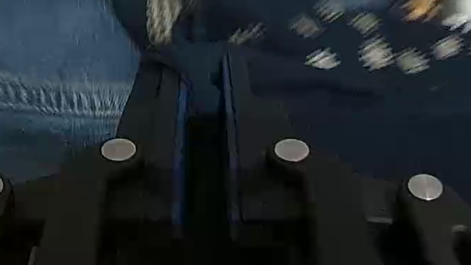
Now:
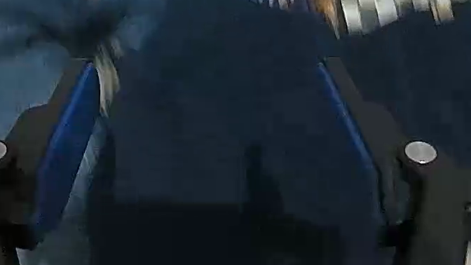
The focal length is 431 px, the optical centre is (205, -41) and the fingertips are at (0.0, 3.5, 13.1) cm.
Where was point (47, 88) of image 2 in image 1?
[83, 2]
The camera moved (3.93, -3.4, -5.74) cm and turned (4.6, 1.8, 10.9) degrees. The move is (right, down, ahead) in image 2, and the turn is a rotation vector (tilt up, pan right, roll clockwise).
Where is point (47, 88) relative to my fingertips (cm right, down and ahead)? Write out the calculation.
In image 1: (83, 2)
Lens distortion: too large to triangulate
Depth by eye ≈ 23.0 cm
Right of the camera ≈ -9.2 cm
Down from the camera ≈ 7.5 cm
Offset = (right, down, depth) - fingertips = (-9.2, 7.5, 23.0) - (0.0, 3.5, 13.1) = (-9.2, 4.0, 9.9) cm
Would the fingertips close on that exact spot? no
